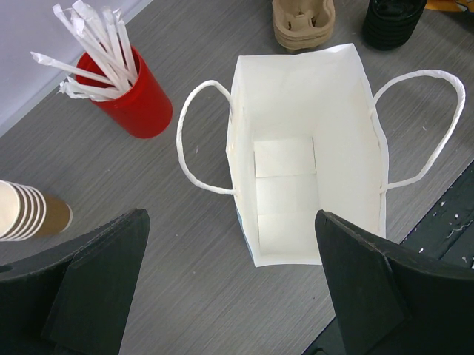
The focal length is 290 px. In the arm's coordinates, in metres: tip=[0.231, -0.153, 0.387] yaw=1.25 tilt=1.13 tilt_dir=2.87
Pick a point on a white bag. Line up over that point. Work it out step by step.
White bag: pixel (311, 89)
Spot straight below the gripper: (246, 231)
Error right in the image ≈ 0.077 m
Error up in the image ≈ 0.170 m
Image right, in the arm's axes = (cos(yaw), sin(yaw)) = (cos(1.25), sin(1.25)) = (0.315, 0.949)
Image up, in the arm's axes = (-sin(yaw), cos(yaw)) = (-0.949, 0.315)
Move = error right · image right + error up · image up = 0.077 · (0.315, 0.949) + 0.170 · (-0.949, 0.315) = (-0.137, 0.127) m
Goal = tip + move = (0.231, -0.153) + (-0.137, 0.127) = (0.094, -0.026) m
Length of the move = √((-0.137)² + 0.127²) = 0.187 m
Already lined up (within 0.02 m)? 0.187 ≥ 0.02, so no
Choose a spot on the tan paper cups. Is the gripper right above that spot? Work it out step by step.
Tan paper cups: pixel (33, 211)
Spot straight below the gripper: (246, 231)
Error right in the image ≈ -0.332 m
Error up in the image ≈ 0.042 m
Image right, in the arm's axes = (cos(yaw), sin(yaw)) = (cos(1.25), sin(1.25)) = (0.315, 0.949)
Image up, in the arm's axes = (-sin(yaw), cos(yaw)) = (-0.949, 0.315)
Move = error right · image right + error up · image up = -0.332 · (0.315, 0.949) + 0.042 · (-0.949, 0.315) = (-0.144, -0.302) m
Goal = tip + move = (0.231, -0.153) + (-0.144, -0.302) = (0.087, -0.455) m
Length of the move = √((-0.144)² + (-0.302)²) = 0.335 m
Lined up (within 0.02 m)? 0.335 ≥ 0.02, so no
